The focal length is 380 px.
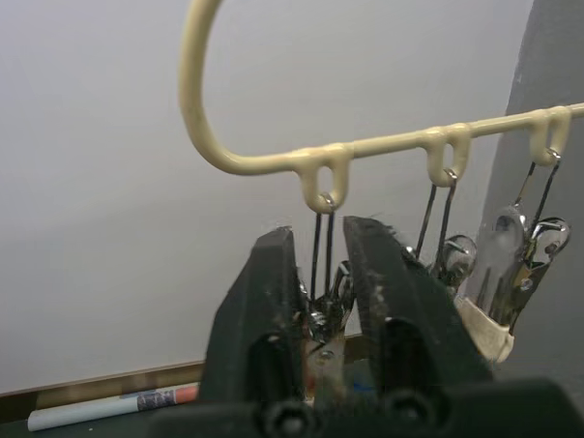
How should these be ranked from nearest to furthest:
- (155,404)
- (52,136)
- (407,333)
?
1. (407,333)
2. (52,136)
3. (155,404)

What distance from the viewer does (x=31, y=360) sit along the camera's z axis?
0.764 m

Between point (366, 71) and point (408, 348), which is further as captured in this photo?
point (366, 71)

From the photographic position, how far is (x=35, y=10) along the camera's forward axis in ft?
1.688

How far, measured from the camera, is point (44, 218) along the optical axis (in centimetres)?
64.2

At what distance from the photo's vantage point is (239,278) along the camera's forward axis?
8.2 cm

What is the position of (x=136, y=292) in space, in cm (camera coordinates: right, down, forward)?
(-30.0, 14.2, 74.1)

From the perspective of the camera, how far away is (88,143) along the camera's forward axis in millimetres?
608

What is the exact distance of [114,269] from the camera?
2.327 feet

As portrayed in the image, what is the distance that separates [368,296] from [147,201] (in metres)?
0.652

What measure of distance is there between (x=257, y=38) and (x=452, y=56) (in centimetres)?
35.5

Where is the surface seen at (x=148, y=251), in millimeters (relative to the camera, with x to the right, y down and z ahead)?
(-264, 61, 706)

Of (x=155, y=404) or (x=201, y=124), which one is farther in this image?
(x=155, y=404)

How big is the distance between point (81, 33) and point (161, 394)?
0.704m

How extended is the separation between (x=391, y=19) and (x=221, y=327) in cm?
69.4

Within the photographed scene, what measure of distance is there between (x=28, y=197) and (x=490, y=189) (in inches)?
33.67

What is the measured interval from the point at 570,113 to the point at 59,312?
829 mm

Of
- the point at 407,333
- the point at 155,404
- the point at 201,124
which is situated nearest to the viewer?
the point at 407,333

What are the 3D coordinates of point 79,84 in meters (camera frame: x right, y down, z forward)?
(-0.319, -0.202, 0.570)

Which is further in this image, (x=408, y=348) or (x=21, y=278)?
(x=21, y=278)

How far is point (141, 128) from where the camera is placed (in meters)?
0.615

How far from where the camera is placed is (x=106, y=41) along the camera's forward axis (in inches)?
21.68

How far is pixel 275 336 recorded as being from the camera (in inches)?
2.64
